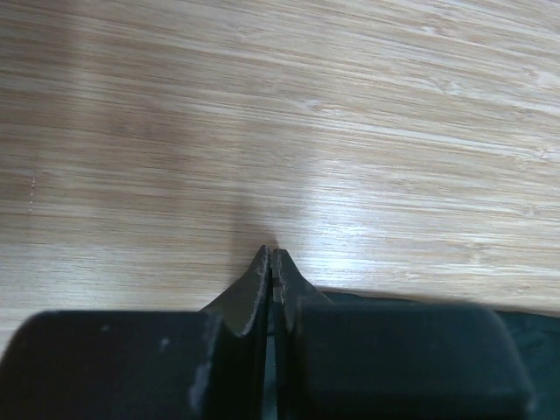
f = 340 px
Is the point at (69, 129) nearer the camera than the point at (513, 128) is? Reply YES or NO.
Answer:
YES
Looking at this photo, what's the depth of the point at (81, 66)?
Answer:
0.122 metres
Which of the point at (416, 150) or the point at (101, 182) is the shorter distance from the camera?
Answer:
the point at (101, 182)
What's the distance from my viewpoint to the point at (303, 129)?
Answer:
0.143 metres
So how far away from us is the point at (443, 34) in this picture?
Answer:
0.144 metres
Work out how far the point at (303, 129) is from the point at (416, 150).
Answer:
0.054 metres
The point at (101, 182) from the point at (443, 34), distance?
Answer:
0.153 metres
